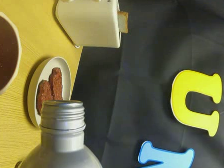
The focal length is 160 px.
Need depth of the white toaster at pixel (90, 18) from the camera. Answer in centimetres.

39.3 centimetres

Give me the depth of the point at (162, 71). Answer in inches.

29.6 inches

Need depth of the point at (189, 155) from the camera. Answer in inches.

25.3 inches

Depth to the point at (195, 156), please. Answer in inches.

25.3 inches

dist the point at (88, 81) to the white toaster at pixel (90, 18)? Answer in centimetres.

37.8 centimetres

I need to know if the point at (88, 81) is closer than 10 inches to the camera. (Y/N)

N

